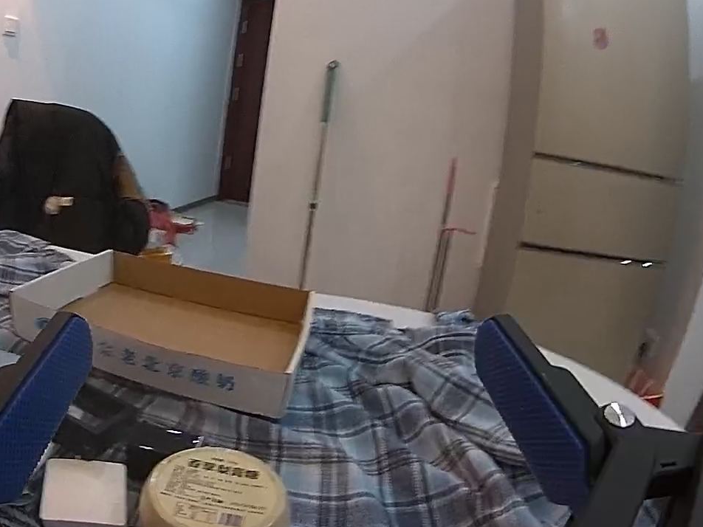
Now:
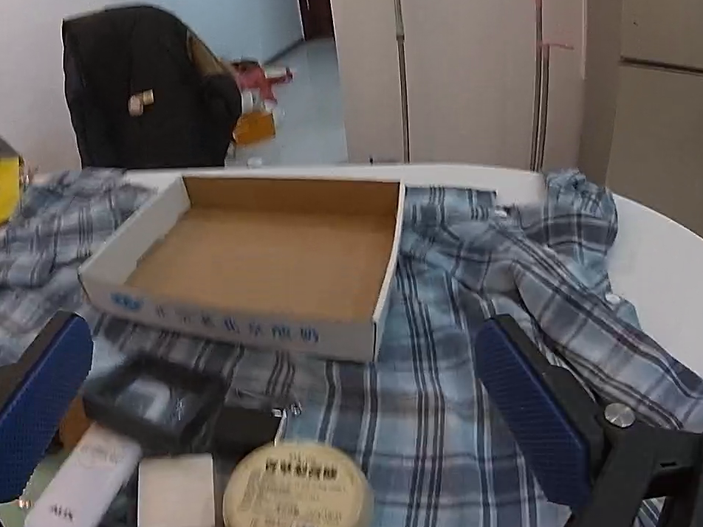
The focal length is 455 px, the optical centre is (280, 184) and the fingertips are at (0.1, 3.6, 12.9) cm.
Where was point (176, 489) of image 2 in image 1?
[85, 487]
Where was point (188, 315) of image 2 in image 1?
[111, 349]
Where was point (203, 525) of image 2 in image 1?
[112, 522]
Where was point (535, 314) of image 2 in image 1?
[427, 399]
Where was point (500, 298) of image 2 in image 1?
[394, 387]
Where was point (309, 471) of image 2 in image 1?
[232, 470]
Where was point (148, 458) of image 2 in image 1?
[58, 458]
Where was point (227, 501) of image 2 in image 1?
[149, 489]
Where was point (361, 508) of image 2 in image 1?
[283, 507]
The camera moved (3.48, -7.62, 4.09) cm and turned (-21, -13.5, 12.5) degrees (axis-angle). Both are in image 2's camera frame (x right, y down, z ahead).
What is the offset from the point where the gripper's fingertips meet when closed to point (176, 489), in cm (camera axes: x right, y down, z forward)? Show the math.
In image 1: (85, 487)
Lens distortion: large, but it has little effect on this depth
Without the rotation = (85, 487) rotated by (21, 13.5, -12.5) degrees = (261, 295)
Disparity in y = 295 - 489 = -194 px
Pixels from centre = 295 - 184 = 111 px
Depth = (focal length * move down - pixels from centre * move ahead) / disparity = (455 * (-7.62) - 111 * 4.09) / (-194) = (-3467.1 - 453.99) / (-194) = -3921.09 / (-194) = 20.2 cm
Right of the camera: about -5.7 cm
Down from the camera: about 16.6 cm
Offset = (right, down, depth) - fingertips = (-5.7, 16.6, 20.2) - (0.1, 3.6, 12.9) = (-5.8, 13.0, 7.3) cm
Between the fingers? no
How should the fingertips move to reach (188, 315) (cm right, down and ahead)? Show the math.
In image 1: (111, 349)
Lens distortion: too large to triangulate
Estimated depth: about 31.0 cm
Right of the camera: about -6.5 cm
Down from the camera: about 9.3 cm
Offset = (right, down, depth) - fingertips = (-6.5, 9.3, 31.0) - (0.1, 3.6, 12.9) = (-6.6, 5.7, 18.1) cm
Between the fingers? no
